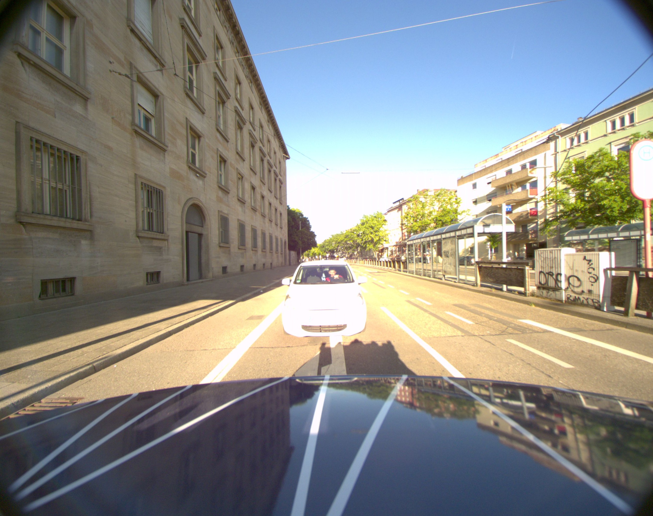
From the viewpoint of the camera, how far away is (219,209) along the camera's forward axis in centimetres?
1565

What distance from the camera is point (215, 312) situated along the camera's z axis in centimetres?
722

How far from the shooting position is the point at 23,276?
5594 millimetres

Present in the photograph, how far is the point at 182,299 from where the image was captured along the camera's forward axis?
29.4 ft

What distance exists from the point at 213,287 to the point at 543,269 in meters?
13.6

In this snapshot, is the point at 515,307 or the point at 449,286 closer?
the point at 515,307

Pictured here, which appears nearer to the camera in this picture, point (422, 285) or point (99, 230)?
point (99, 230)

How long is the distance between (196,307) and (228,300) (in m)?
1.46

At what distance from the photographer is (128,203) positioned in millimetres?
8557

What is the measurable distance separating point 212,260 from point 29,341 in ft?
34.0

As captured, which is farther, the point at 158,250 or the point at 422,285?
the point at 422,285

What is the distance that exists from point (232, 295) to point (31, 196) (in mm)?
6239

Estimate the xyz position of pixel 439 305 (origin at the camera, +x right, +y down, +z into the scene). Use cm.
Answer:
(359, 145, 735)

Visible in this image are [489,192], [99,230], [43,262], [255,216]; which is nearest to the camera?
[43,262]

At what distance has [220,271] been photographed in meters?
15.6

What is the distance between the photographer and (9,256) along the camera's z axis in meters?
5.36

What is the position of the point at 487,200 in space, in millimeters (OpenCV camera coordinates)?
(26067, -9691, 37313)

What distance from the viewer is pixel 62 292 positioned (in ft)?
21.6

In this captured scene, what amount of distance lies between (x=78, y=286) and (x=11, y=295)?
1.44 meters

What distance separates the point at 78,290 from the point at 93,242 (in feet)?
5.12

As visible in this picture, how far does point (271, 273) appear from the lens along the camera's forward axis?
22.6 metres

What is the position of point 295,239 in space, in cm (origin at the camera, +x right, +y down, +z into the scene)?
(-714, -471, 5076)

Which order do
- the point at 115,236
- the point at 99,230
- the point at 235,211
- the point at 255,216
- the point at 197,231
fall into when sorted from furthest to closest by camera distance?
the point at 255,216
the point at 235,211
the point at 197,231
the point at 115,236
the point at 99,230
